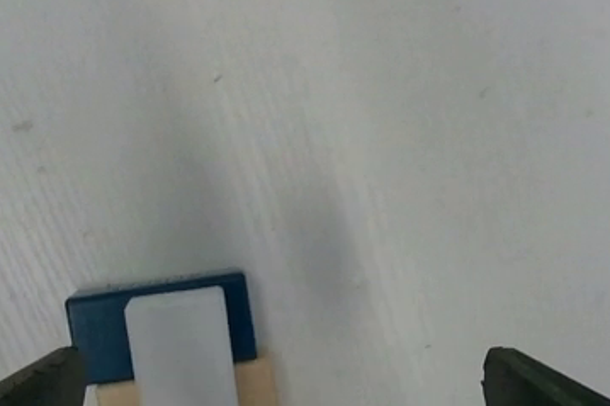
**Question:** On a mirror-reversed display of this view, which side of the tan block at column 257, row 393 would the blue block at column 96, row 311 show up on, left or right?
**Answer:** Right

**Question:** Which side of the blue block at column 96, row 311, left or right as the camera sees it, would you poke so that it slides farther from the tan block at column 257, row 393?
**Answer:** Right

